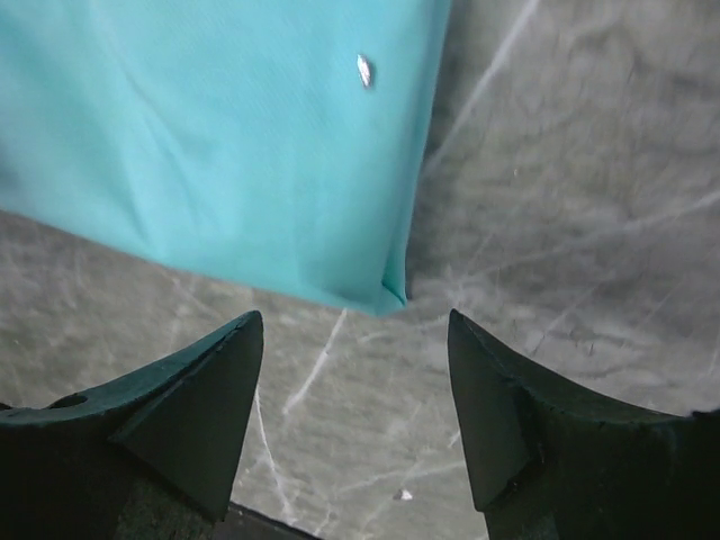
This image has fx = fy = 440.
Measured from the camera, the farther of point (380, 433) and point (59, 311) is point (59, 311).
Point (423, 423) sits 219 millimetres from the camera.
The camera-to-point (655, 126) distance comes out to 136 millimetres.
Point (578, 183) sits 150 millimetres from the camera.
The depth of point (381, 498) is 254 millimetres.
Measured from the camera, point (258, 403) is 255 millimetres away.
